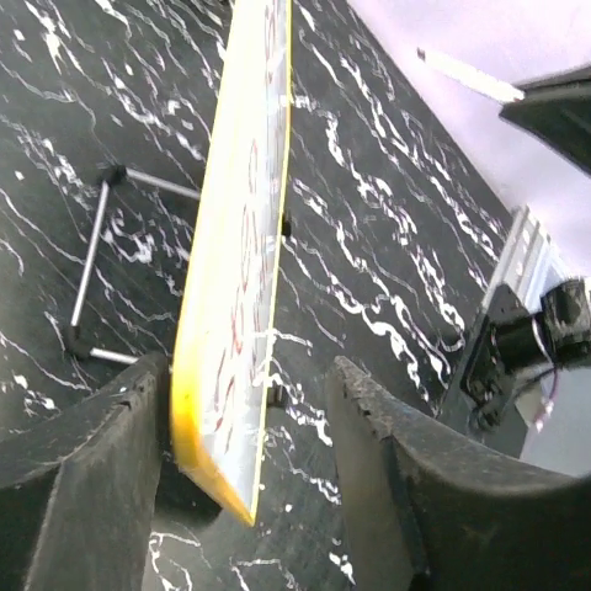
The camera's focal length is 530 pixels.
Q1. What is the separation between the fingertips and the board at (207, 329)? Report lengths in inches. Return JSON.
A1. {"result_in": 1}

